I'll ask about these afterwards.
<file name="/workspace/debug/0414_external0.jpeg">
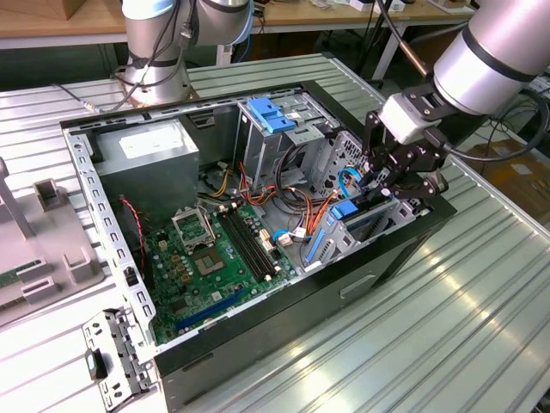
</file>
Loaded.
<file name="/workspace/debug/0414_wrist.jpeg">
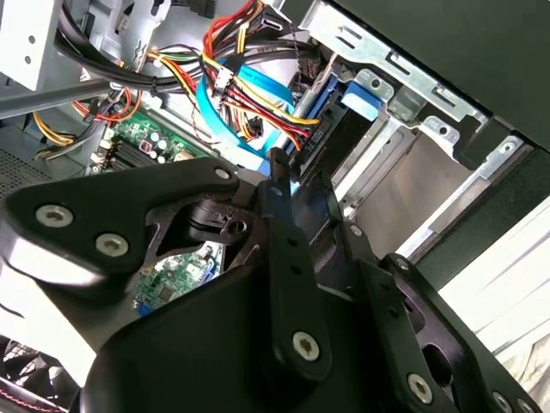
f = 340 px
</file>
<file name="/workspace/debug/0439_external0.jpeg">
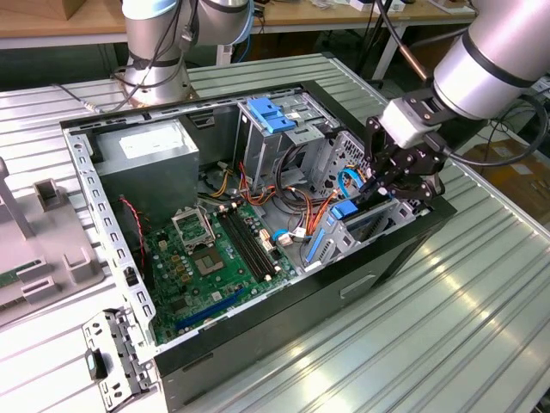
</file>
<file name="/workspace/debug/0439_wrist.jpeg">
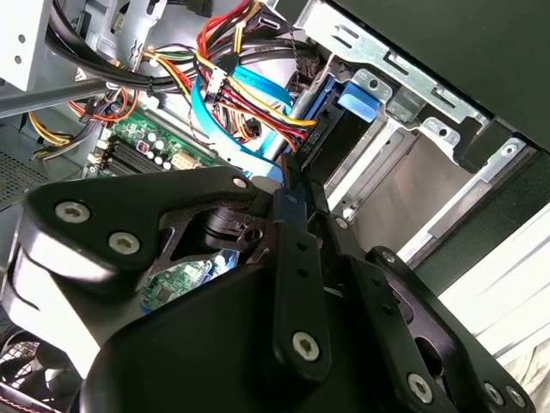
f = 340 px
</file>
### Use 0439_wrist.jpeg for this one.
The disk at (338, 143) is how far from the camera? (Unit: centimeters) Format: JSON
{"value_cm": 15.6}

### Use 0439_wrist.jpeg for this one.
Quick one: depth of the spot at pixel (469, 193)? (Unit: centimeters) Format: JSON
{"value_cm": 14.2}

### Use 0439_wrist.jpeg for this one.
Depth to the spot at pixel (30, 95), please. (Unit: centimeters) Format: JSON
{"value_cm": 21.0}

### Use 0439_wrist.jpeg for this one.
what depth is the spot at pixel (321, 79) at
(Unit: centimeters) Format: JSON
{"value_cm": 15.2}

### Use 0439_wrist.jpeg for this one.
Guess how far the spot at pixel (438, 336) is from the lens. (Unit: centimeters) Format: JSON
{"value_cm": 9.5}

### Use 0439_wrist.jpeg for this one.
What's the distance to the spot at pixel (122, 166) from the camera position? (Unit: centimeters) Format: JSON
{"value_cm": 32.7}

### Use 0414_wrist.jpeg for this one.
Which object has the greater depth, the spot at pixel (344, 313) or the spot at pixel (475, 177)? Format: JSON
{"value": "spot at pixel (475, 177)"}

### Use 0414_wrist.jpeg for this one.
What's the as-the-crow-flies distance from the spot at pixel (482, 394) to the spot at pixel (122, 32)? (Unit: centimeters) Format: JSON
{"value_cm": 28.4}

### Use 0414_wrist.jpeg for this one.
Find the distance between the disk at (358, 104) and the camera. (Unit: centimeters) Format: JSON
{"value_cm": 14.3}

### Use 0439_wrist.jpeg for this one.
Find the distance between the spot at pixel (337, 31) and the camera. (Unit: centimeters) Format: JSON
{"value_cm": 12.3}

